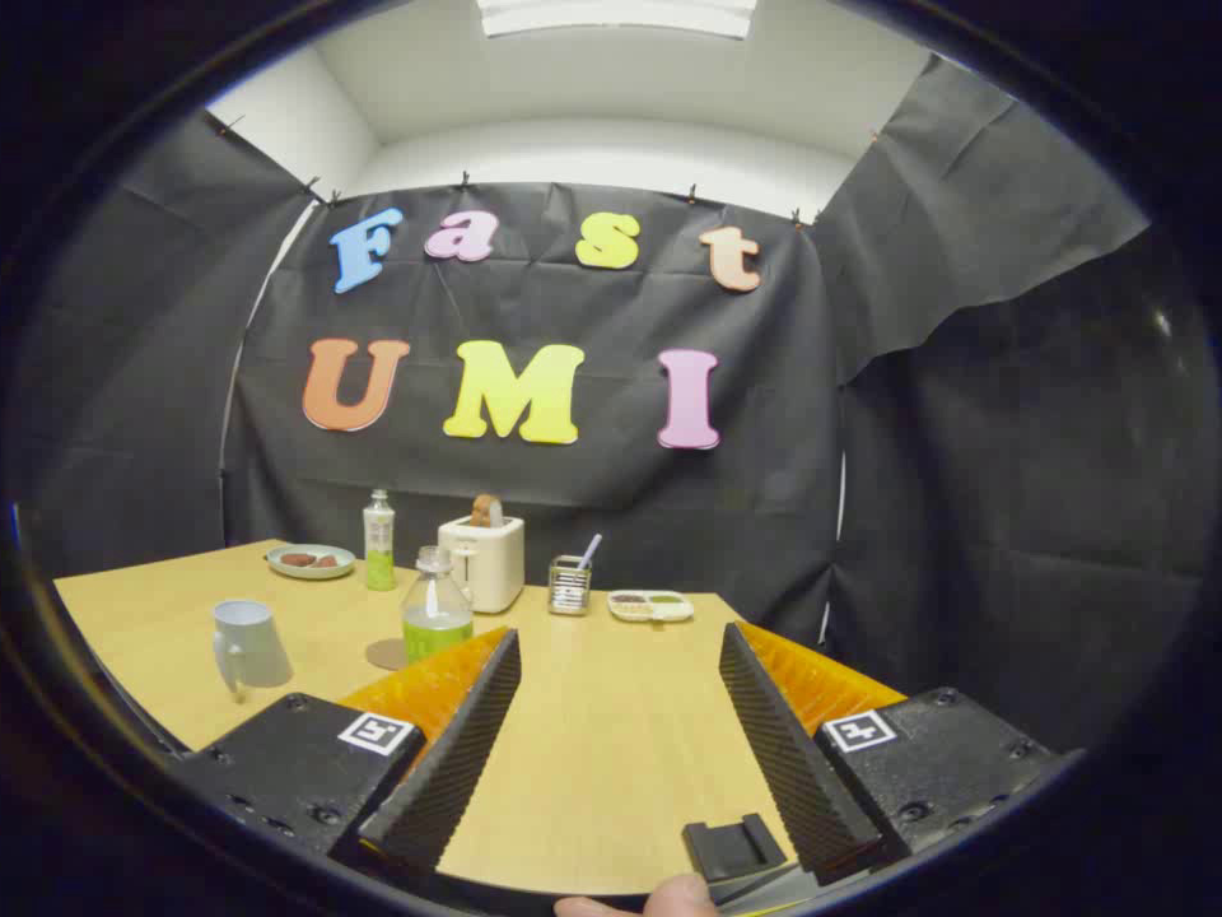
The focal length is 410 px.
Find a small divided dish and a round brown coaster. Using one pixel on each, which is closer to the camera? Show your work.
Small divided dish: at (652, 605), depth ≈ 72.7 cm
Round brown coaster: at (383, 655), depth ≈ 40.4 cm
Depths: 40.4 < 72.7
Closer: round brown coaster
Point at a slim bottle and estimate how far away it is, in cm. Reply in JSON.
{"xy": [381, 540], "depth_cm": 66.9}
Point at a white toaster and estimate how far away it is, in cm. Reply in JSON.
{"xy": [484, 562], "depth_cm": 66.0}
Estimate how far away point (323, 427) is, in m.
0.906
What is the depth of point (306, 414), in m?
0.896
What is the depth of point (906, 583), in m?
0.662
